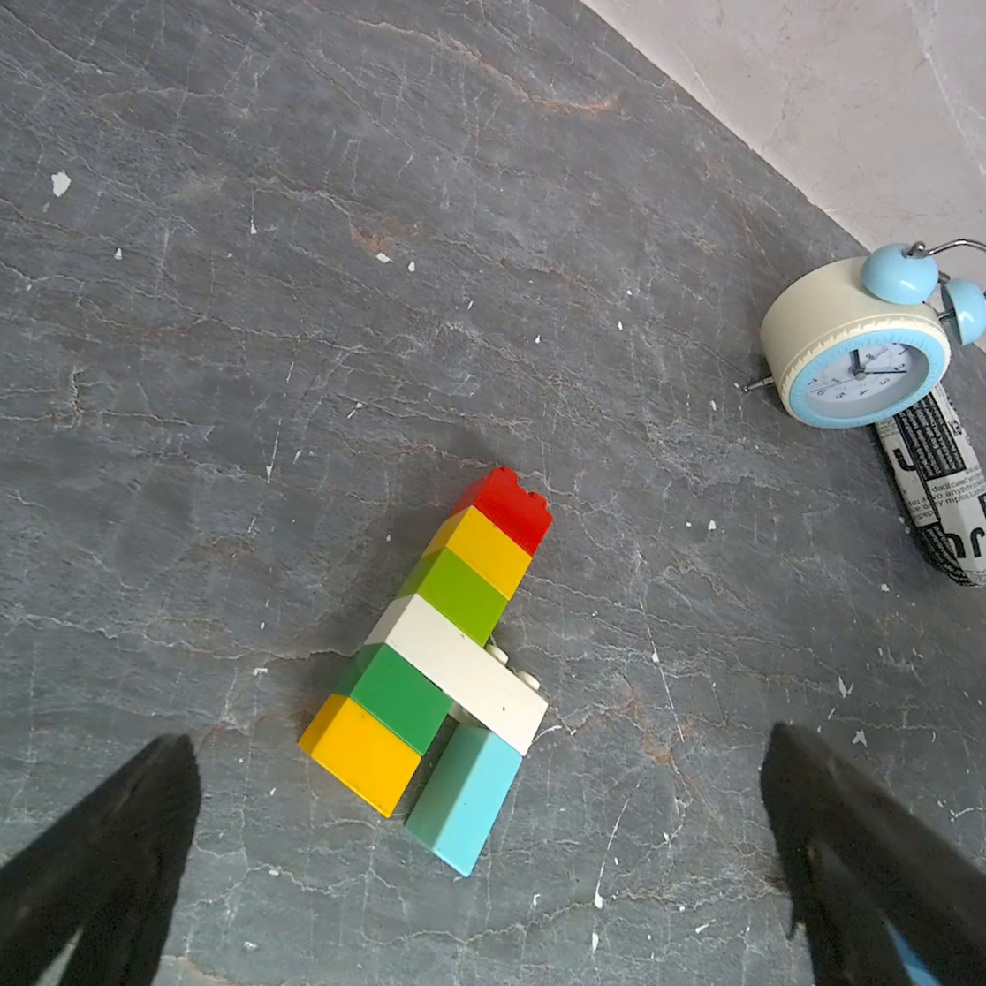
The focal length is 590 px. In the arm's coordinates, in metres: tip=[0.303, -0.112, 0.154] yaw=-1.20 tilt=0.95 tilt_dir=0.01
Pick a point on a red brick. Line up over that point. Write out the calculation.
Red brick: pixel (513, 508)
Where the gripper would land: (329, 738)
Error right in the picture: about 0.066 m
Error up in the picture: about 0.077 m
Picture right, in the arm's axes = (cos(yaw), sin(yaw)) = (cos(-1.20), sin(-1.20)) = (0.362, -0.932)
Picture up, in the arm's axes = (-sin(yaw), cos(yaw)) = (0.932, 0.362)
Move = error right * picture right + error up * picture up = 0.066 * (0.362, -0.932) + 0.077 * (0.932, 0.362) = (0.096, -0.034) m
Goal = tip + move = (0.303, -0.112) + (0.096, -0.034) = (0.399, -0.146) m
Distance to move = sqrt(0.096^2 + (-0.034)^2) = 0.102 m
Lined up already (within 0.02 m)? 0.102 >= 0.02, so no
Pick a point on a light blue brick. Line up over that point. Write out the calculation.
Light blue brick: pixel (465, 798)
Where the gripper would land: (329, 738)
Error right in the picture: about 0.047 m
Error up in the picture: about -0.018 m
Picture right, in the arm's axes = (cos(yaw), sin(yaw)) = (cos(-1.20), sin(-1.20)) = (0.362, -0.932)
Picture up, in the arm's axes = (-sin(yaw), cos(yaw)) = (0.932, 0.362)
Move = error right * picture right + error up * picture up = 0.047 * (0.362, -0.932) + (-0.018) * (0.932, 0.362) = (0.000, -0.050) m
Goal = tip + move = (0.303, -0.112) + (0.000, -0.050) = (0.303, -0.162) m
Distance to move = sqrt(0.000^2 + (-0.050)^2) = 0.050 m
Lined up already (within 0.02 m)? 0.050 >= 0.02, so no
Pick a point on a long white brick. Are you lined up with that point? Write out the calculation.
Long white brick: pixel (463, 670)
Where the gripper would land: (329, 738)
Error right in the picture: about 0.045 m
Error up in the picture: about 0.019 m
Picture right, in the arm's axes = (cos(yaw), sin(yaw)) = (cos(-1.20), sin(-1.20)) = (0.362, -0.932)
Picture up, in the arm's axes = (-sin(yaw), cos(yaw)) = (0.932, 0.362)
Move = error right * picture right + error up * picture up = 0.045 * (0.362, -0.932) + 0.019 * (0.932, 0.362) = (0.034, -0.035) m
Goal = tip + move = (0.303, -0.112) + (0.034, -0.035) = (0.337, -0.147) m
Distance to move = sqrt(0.034^2 + (-0.035)^2) = 0.049 m
Lined up (within 0.02 m)? 0.049 >= 0.02, so no
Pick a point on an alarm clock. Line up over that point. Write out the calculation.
Alarm clock: pixel (856, 362)
Where the gripper would land: (329, 738)
Error right in the picture: about 0.266 m
Error up in the picture: about 0.170 m
Picture right, in the arm's axes = (cos(yaw), sin(yaw)) = (cos(-1.20), sin(-1.20)) = (0.362, -0.932)
Picture up, in the arm's axes = (-sin(yaw), cos(yaw)) = (0.932, 0.362)
Move = error right * picture right + error up * picture up = 0.266 * (0.362, -0.932) + 0.170 * (0.932, 0.362) = (0.255, -0.186) m
Goal = tip + move = (0.303, -0.112) + (0.255, -0.186) = (0.558, -0.298) m
Distance to move = sqrt(0.255^2 + (-0.186)^2) = 0.316 m
Lined up already (within 0.02 m)? 0.316 >= 0.02, so no
